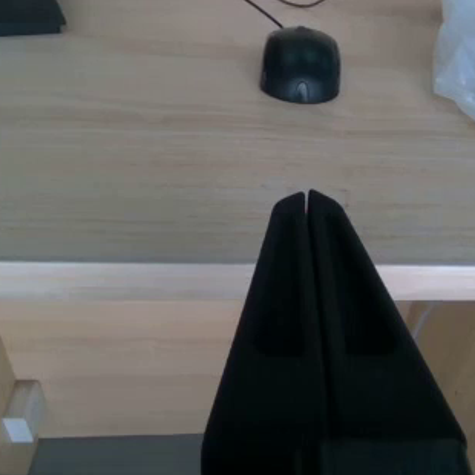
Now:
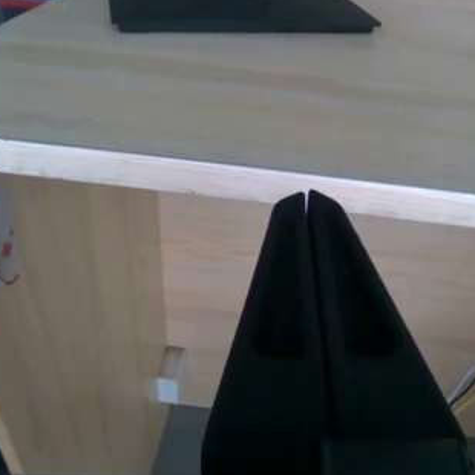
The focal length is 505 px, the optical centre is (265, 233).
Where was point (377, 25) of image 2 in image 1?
[64, 23]
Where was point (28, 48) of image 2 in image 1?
out of view
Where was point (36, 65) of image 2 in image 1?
out of view
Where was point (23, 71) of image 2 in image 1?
out of view
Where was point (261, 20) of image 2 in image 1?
out of view
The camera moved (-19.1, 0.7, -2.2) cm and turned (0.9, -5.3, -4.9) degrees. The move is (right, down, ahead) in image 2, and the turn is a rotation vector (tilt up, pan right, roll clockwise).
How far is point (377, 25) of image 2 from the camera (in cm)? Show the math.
Match in image 1: (64, 23)
Lens distortion: small
Without the rotation = (64, 23) rotated by (-0.9, 5.3, 4.9) degrees = (135, 25)
Disparity in x = 135 - 377 = -242 px
Pixels from centre = 135 - 265 = -130 px
Depth = (focal length · move right - pixels from centre · move ahead) / disparity = (505 · (-19.1) - (-130) · (-2.2)) / (-242) = (-9645.5 - 286) / (-242) = -9931.5 / (-242) = 41.0 cm
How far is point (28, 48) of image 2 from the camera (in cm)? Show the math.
Match in image 1: out of view, so can't triangulate
Depth by eye ≈ 32.5 cm
